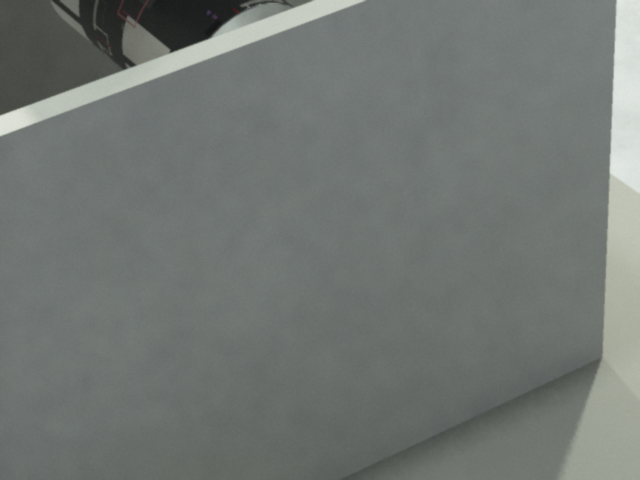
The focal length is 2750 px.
Input: How far would I have to move to get from point column 554, row 83 to point column 483, row 105 in a straight line?
a. 3.6 centimeters b. 7.1 centimeters
Output: a.
Input: How far apart are point column 530, row 99 and point column 480, row 289 in real space, point to point?
a. 1.8 centimeters b. 3.9 centimeters c. 0.8 centimeters d. 8.6 centimeters
Output: d.
Input: What is the distance between the camera and point column 483, row 105?
a. 55.2 centimeters b. 211.2 centimeters c. 28.3 centimeters d. 108.0 centimeters
Output: d.
Input: Find the distance between point column 165, row 361 and point column 235, row 149.
a. 16.7 centimeters b. 8.9 centimeters
Output: b.
Input: Where along the depth axis is point column 165, row 361, counting from the camera?
a. 154.1 centimeters b. 70.6 centimeters c. 104.3 centimeters
Output: c.
Input: what is distance of point column 235, row 149 to the camera
a. 52.5 centimeters b. 195.5 centimeters c. 27.2 centimeters d. 101.3 centimeters
Output: d.
